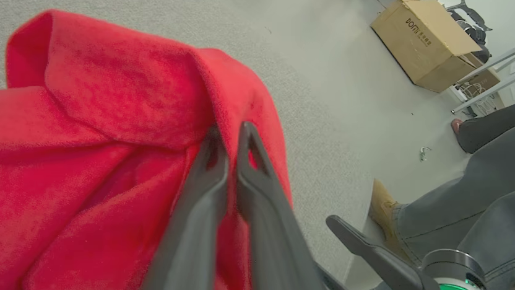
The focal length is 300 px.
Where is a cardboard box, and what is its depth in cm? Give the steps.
Location: (419, 43)
Endpoints: (392, 3), (460, 78)
Size in the image = √((460 - 392)² + (78 - 3)²) = 101 px
Real size ≈ 71.9 cm
Depth = focal length · real size / size in the image = 300 · 71.9 / 101 = 213.6 cm
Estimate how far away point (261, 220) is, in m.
0.07
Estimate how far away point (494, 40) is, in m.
3.23
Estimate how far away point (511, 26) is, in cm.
311.6
